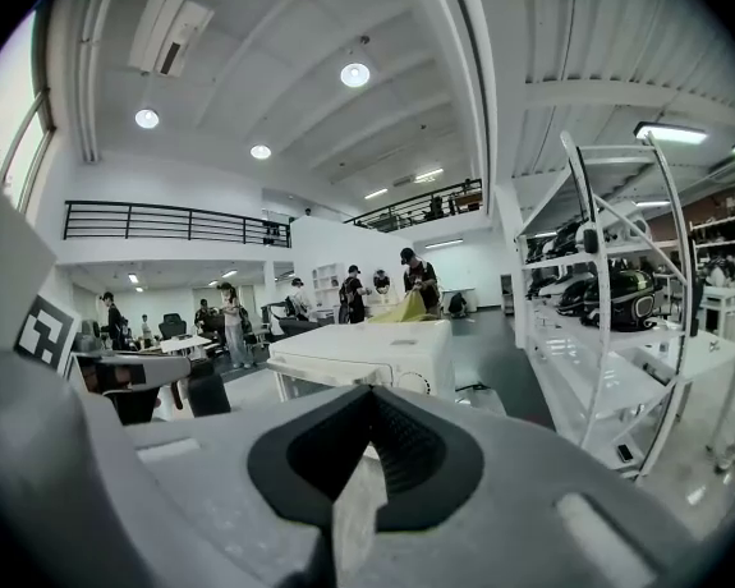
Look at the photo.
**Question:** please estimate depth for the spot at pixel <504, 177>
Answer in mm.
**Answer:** 1954 mm, roughly.

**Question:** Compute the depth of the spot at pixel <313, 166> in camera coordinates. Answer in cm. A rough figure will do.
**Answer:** It's 576 cm away.

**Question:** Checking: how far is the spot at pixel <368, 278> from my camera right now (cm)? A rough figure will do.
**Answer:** 441 cm.

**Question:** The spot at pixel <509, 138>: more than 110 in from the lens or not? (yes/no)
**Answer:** no

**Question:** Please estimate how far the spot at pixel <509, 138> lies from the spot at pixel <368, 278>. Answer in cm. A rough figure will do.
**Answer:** Roughly 358 cm.

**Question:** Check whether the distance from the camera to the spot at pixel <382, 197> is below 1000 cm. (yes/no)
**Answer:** yes

